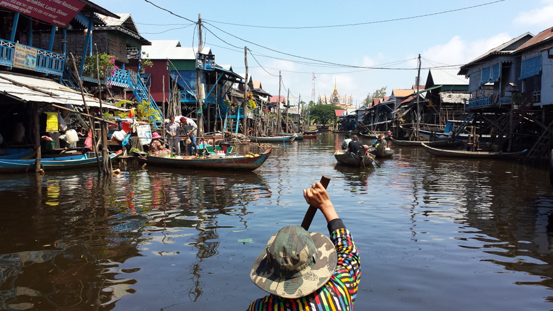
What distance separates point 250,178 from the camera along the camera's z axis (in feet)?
43.9

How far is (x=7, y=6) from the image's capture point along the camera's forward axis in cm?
1458

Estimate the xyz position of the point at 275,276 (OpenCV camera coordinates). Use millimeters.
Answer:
(-3, 586, 1950)

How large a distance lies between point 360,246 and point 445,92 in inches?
1405

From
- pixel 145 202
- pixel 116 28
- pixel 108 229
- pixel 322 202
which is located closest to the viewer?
pixel 322 202

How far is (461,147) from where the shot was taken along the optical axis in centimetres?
2898

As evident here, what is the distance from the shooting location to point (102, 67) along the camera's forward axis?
20.2m

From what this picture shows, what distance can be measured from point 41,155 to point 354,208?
11860mm

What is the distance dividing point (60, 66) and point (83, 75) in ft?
5.92

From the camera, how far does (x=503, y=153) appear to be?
20.7m

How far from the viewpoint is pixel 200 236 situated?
20.9 feet

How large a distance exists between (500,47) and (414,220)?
24236 millimetres

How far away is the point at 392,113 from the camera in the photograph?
50219mm

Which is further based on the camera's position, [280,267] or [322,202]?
[322,202]

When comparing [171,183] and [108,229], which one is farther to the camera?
[171,183]

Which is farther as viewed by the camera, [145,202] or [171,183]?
[171,183]

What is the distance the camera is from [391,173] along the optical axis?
15312 millimetres

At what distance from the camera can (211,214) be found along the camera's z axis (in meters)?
7.93

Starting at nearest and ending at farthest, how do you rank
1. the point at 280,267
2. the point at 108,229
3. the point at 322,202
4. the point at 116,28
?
the point at 280,267 → the point at 322,202 → the point at 108,229 → the point at 116,28

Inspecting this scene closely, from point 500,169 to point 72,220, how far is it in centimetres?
1611

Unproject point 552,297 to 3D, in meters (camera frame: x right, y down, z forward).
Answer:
(2.87, 1.47, 4.18)

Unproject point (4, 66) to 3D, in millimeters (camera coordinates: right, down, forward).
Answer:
(-10231, -3338, 15164)

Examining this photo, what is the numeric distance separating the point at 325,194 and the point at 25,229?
6.32 metres
